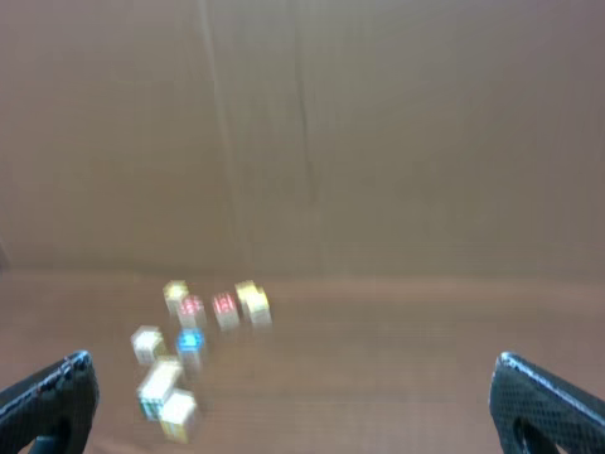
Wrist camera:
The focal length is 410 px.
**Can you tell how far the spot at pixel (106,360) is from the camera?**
~0.58 m

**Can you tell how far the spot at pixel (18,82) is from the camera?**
~0.73 m

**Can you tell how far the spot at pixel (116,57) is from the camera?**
~0.66 m

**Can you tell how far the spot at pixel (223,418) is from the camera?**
~0.46 m

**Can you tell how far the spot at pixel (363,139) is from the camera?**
~0.61 m

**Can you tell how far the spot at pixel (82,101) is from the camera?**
~0.71 m

